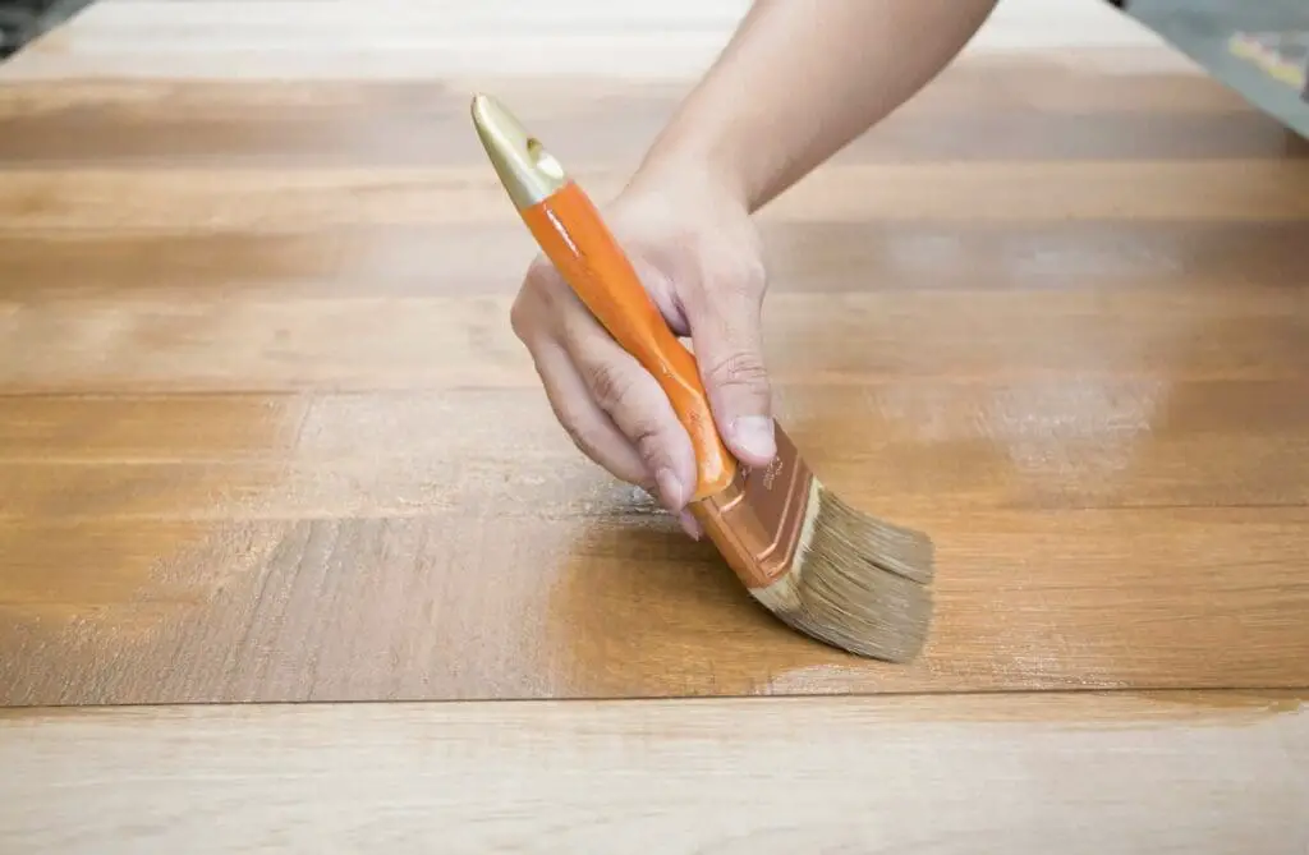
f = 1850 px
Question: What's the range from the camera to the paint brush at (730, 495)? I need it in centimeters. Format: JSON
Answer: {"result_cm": 59.9}

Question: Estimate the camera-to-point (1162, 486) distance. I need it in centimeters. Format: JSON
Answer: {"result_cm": 67.1}

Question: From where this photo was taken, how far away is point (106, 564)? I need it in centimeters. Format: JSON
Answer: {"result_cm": 63.7}

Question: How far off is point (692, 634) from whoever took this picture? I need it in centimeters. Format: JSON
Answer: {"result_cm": 61.2}

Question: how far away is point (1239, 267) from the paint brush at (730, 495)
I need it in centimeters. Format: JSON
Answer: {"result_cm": 33.9}

